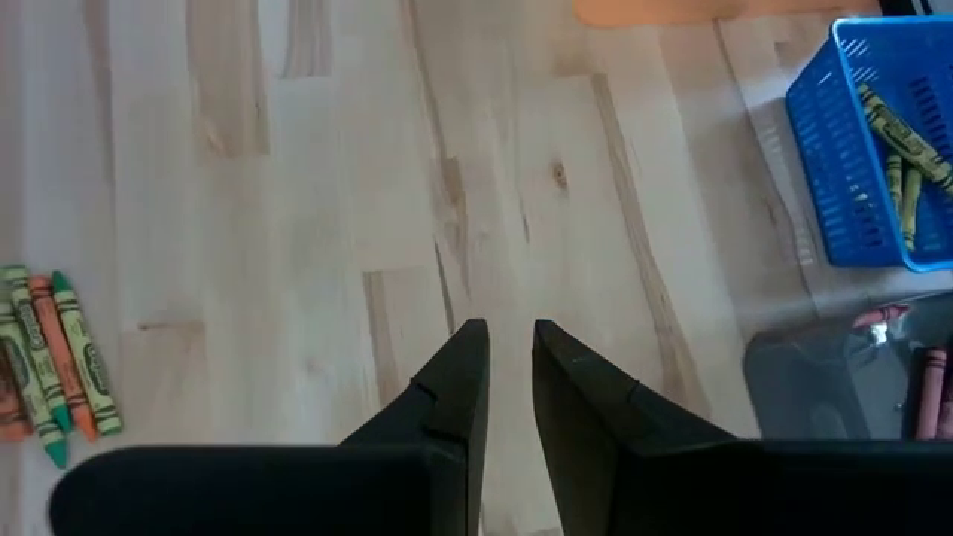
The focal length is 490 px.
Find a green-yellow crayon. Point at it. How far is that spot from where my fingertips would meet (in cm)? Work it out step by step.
Where the fingertips would meet: at (521, 348), depth ≈ 10.9 cm
Green-yellow crayon: at (91, 369), depth ≈ 24.6 cm
Ahead = object depth - fingertip depth = 24.6 - 10.9 = 13.7 cm
Right of the fingertips ≈ -20.6 cm
Down from the fingertips ≈ 3.5 cm
Distance = sqrt(ahead^2 + right^2 + down^2) = sqrt(13.7^2 + (-20.6)^2 + 3.5^2) = 25.0 cm
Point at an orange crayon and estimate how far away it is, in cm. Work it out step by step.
Position in the image: (40, 285)
Edge pixels: (36, 275), (87, 440)
Size in pixels = sqrt((87 - 36)^2 + (440 - 275)^2) = 173 px
True size ≈ 9.1 cm
Distance from the camera = focal length * true size / size in pixels = 490 * 9.1 / 173 = 25.8 cm
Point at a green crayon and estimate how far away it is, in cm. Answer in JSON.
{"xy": [64, 419], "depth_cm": 24.1}
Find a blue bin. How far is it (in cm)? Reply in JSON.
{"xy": [888, 52], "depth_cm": 31.0}
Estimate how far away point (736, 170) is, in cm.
31.9
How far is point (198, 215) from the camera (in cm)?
27.4
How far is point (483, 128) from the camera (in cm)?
30.5
